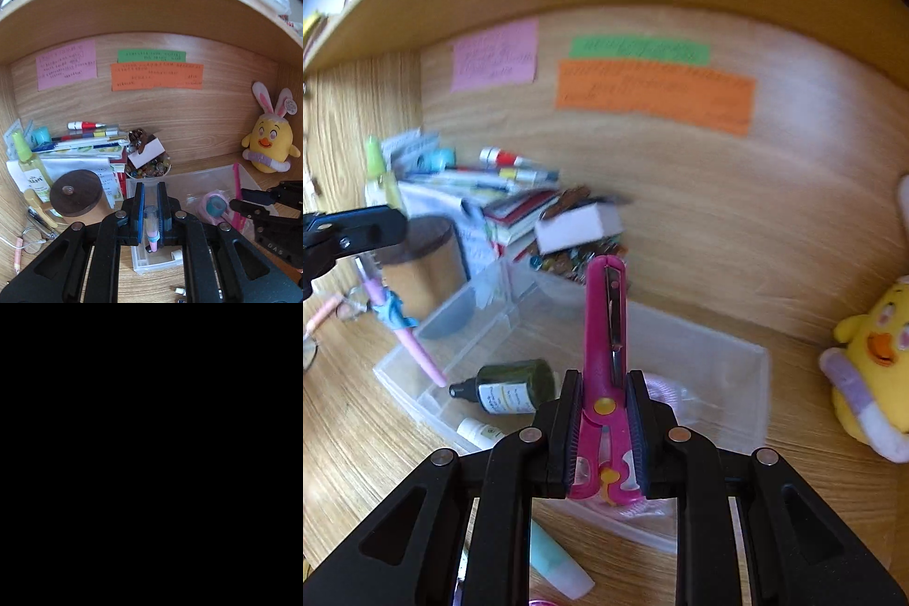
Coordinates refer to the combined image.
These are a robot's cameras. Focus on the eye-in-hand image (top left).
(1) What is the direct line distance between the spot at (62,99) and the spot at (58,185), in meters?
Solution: Straight line: 0.191 meters.
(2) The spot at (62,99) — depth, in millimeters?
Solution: Close to 260 millimeters.
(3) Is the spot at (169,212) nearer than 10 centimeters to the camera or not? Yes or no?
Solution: Yes.
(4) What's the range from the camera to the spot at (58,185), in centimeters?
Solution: 18.6 centimeters, roughly.
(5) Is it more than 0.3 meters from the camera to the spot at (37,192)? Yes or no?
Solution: No.
